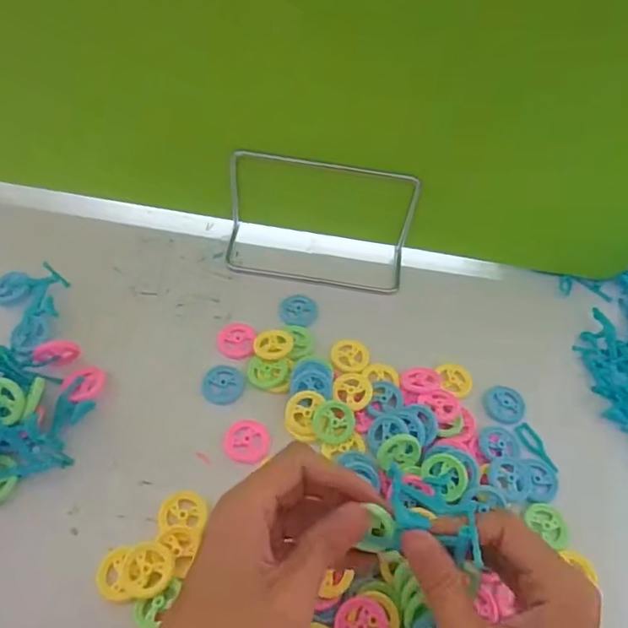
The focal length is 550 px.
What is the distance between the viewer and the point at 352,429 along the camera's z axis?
1.252ft

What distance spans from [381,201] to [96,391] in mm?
280

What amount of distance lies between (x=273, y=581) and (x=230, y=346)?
20.8 cm

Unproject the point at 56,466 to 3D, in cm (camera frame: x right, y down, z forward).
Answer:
(-16.5, 9.8, 35.6)

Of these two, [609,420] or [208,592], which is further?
[609,420]

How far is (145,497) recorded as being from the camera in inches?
13.98

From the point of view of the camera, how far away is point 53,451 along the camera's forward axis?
1.138 ft

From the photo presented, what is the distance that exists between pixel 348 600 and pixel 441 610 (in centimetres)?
9.0

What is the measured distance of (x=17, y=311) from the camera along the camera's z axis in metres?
0.426

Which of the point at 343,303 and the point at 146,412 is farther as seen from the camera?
the point at 343,303

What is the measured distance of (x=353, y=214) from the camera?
492 mm

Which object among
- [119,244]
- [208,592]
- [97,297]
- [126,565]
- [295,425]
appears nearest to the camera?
[208,592]

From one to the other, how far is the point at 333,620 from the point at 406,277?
0.904ft

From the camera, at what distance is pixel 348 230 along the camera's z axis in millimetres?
498

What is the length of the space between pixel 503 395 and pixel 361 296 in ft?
0.463

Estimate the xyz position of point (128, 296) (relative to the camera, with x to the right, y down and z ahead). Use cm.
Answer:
(-14.8, -1.4, 44.0)

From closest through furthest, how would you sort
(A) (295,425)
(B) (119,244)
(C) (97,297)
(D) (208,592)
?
(D) (208,592) < (A) (295,425) < (C) (97,297) < (B) (119,244)

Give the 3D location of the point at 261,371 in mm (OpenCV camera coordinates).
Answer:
(-39, 42, 405)

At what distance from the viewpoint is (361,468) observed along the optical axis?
36.2cm

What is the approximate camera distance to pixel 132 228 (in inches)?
19.36

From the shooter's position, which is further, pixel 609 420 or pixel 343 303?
pixel 343 303

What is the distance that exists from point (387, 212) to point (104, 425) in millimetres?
290

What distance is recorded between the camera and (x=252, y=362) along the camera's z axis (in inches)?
16.08
